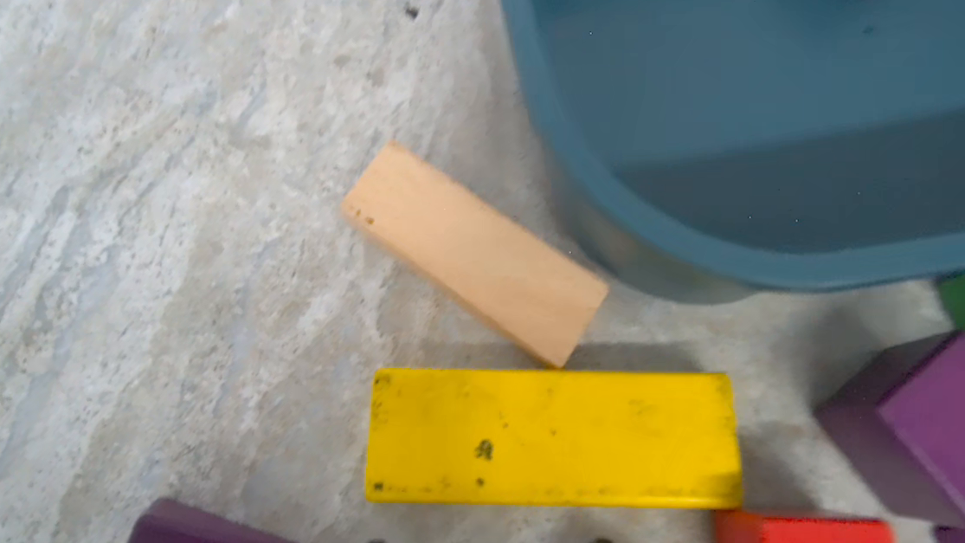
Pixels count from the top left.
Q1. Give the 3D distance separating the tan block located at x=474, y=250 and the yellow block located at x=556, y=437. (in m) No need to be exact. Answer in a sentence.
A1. From the tan block located at x=474, y=250 to the yellow block located at x=556, y=437 it is 0.05 meters.

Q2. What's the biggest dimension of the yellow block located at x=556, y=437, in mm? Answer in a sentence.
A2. The span of the yellow block located at x=556, y=437 along its longest direction is 88 millimeters.

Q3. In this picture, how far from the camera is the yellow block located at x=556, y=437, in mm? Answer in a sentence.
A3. From where the picture was taken, the yellow block located at x=556, y=437 is about 140 millimeters away.

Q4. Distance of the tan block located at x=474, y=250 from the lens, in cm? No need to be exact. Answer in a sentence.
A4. The tan block located at x=474, y=250 lies at roughly 16 centimeters from the camera.

